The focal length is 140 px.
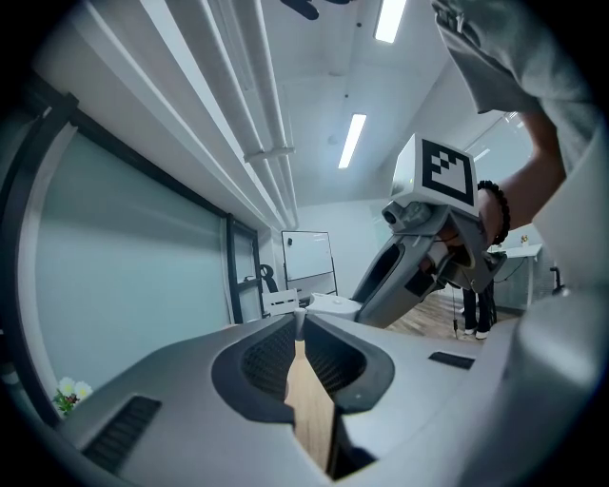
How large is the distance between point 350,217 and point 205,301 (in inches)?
139.01

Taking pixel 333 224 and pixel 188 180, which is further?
pixel 333 224

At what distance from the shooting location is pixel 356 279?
3365 millimetres

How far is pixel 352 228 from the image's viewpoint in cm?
355.7

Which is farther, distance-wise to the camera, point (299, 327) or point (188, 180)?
point (188, 180)

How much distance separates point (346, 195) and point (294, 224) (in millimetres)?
1704

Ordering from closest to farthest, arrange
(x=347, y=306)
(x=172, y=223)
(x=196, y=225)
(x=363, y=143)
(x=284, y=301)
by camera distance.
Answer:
(x=347, y=306)
(x=172, y=223)
(x=196, y=225)
(x=284, y=301)
(x=363, y=143)

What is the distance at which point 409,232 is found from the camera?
126 mm

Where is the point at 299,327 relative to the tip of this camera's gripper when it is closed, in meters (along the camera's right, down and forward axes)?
(-0.009, 0.017, 0.001)

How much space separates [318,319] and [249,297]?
2205 millimetres

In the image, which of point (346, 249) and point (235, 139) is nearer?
point (235, 139)

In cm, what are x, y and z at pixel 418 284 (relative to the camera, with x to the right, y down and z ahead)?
(9.9, 3.4, 9.9)

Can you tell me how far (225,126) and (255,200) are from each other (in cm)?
110.0

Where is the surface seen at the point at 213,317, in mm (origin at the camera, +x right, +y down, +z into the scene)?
(-818, 682, 1139)

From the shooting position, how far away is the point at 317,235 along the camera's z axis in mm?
2979

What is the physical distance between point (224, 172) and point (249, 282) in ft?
4.817

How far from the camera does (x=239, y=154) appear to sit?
1015 mm

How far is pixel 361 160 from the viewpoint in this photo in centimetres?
296.3

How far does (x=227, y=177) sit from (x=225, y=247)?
2.564ft

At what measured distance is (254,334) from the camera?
0.074 m

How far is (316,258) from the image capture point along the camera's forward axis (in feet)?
9.325

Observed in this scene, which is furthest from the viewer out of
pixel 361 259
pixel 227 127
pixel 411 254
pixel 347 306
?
pixel 361 259

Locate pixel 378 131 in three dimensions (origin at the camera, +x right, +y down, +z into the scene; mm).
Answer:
(1456, -2137, 2099)

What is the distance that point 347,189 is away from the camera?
3.719 m

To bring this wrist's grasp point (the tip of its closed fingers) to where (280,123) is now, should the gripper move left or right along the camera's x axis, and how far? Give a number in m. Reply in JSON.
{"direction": "left", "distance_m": 0.145}

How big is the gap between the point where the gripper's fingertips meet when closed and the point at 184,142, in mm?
997

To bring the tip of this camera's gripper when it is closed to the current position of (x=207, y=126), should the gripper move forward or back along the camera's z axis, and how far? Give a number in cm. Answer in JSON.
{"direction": "forward", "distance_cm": 56.2}
